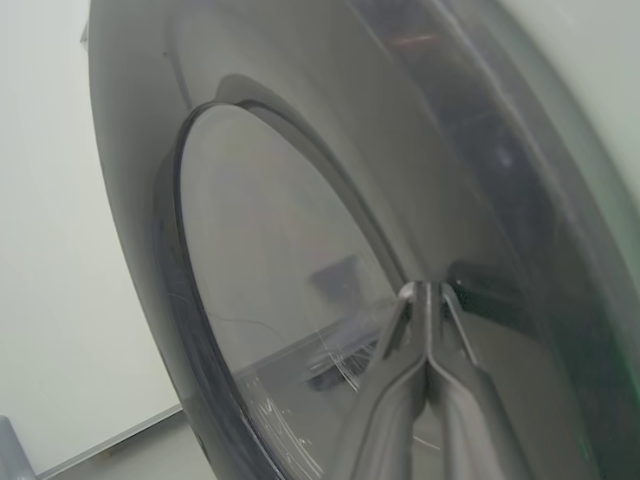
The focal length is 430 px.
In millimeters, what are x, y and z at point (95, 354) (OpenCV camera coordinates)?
(-495, 260, 1037)

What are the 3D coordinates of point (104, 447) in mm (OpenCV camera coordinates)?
(-491, 477, 1029)

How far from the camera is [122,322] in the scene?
1.071 m

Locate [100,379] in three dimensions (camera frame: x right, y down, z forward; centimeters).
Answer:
(-48.8, 31.6, 103.6)

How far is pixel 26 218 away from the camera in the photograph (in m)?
1.010

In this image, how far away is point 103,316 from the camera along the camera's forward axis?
3.458 ft

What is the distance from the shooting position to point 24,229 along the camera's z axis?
3.301 ft

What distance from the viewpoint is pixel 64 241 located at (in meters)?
1.037

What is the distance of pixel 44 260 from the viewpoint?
3.331 ft

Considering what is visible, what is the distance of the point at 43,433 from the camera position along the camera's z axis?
3.195 feet

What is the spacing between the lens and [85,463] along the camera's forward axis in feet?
3.616

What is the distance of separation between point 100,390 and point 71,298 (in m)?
0.214

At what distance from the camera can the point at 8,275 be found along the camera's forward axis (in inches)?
38.73

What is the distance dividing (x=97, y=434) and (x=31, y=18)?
904 millimetres

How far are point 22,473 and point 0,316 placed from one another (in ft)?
1.055
